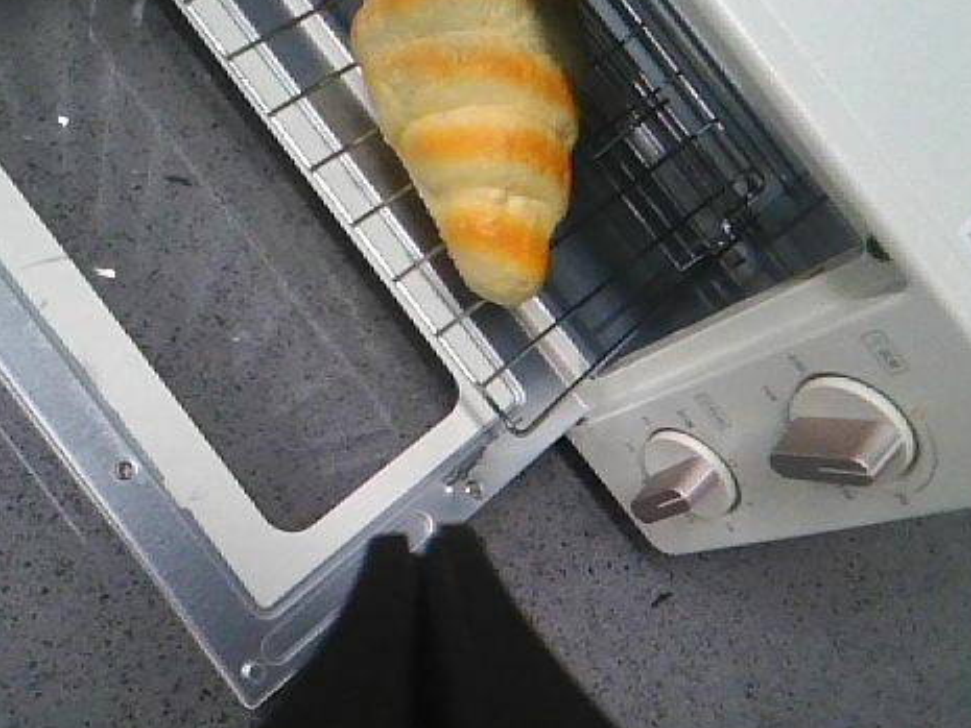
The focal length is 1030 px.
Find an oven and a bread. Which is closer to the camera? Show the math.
Oven: at (809, 320), depth ≈ 28.6 cm
Bread: at (464, 34), depth ≈ 32.2 cm
Compare the depths: 28.6 < 32.2
Closer: oven
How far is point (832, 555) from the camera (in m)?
0.47
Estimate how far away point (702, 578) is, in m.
0.44
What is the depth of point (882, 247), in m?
0.26
